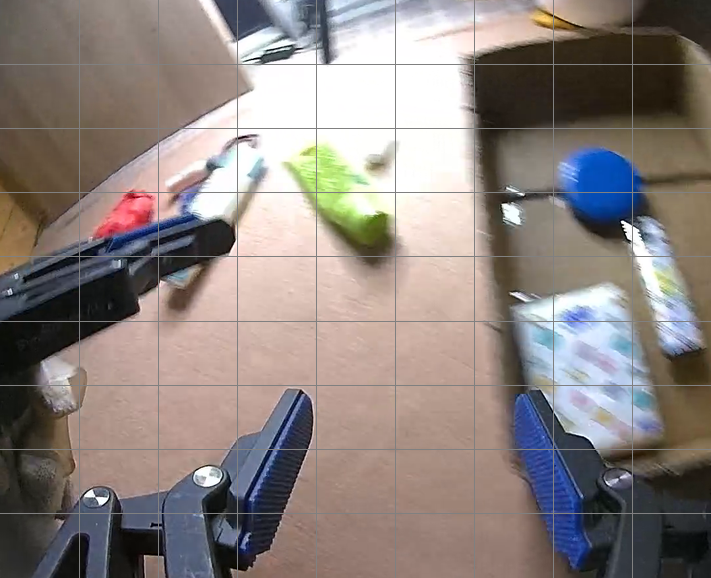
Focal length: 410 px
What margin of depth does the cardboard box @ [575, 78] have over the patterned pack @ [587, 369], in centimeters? 8.0cm
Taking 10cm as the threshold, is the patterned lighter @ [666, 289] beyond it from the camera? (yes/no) yes
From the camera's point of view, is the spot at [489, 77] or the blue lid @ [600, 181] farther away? the spot at [489, 77]
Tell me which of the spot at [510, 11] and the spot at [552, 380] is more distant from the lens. the spot at [510, 11]
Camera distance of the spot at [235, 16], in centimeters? 52.5cm
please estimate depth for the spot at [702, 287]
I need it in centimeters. 16.3cm
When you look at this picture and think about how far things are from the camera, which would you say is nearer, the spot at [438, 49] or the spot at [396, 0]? the spot at [438, 49]
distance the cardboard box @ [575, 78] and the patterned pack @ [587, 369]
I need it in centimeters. 21.1cm
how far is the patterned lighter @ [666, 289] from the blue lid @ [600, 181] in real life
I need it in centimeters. 7.7cm
